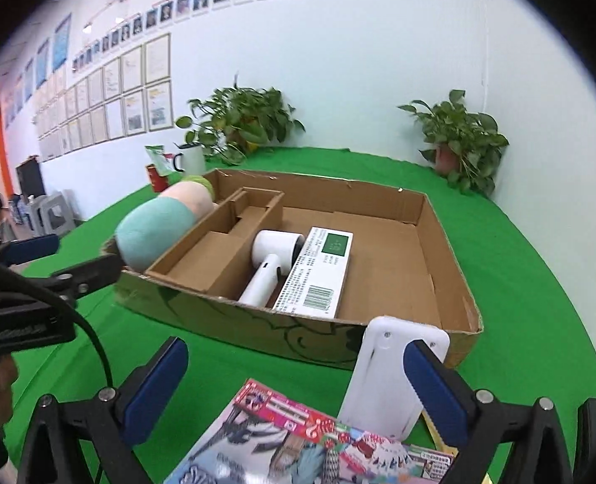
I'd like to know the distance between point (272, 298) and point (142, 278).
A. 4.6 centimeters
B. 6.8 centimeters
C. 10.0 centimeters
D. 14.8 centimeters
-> D. 14.8 centimeters
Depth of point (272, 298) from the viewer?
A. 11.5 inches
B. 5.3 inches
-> A. 11.5 inches
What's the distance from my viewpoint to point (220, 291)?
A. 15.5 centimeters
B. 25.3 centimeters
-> B. 25.3 centimeters
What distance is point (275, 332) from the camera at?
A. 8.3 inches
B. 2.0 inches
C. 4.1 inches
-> A. 8.3 inches
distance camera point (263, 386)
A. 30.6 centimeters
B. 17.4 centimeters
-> B. 17.4 centimeters
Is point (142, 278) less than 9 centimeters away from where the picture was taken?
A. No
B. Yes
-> A. No
